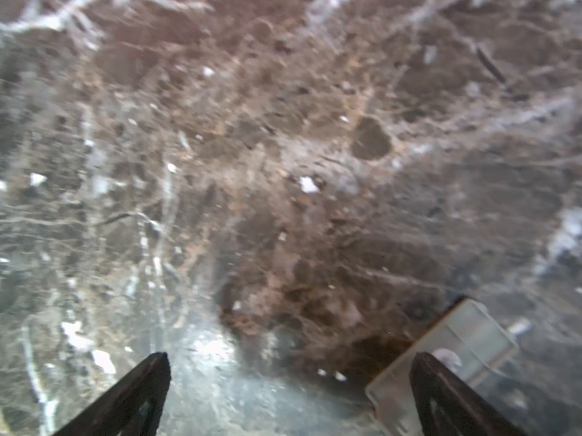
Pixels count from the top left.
Looking through the camera, the pale cover at x=470, y=339 is about 9.5 cm away.
The distance from pixel x=260, y=47 to the pale cover at x=470, y=339 is 14.3 cm.
From the lens, pixel x=576, y=74 is about 8.9 cm away.
From the lens, pixel x=266, y=86 is about 11.0 cm away.
The camera depth at pixel x=260, y=47 is 11.0 cm.
The 3D distance between pixel x=147, y=190 and pixel x=442, y=318 comes to 14.3 cm.
The distance from pixel x=34, y=211 to pixel x=266, y=86 is 14.2 cm.
The camera depth at pixel x=442, y=318 is 9.7 cm.
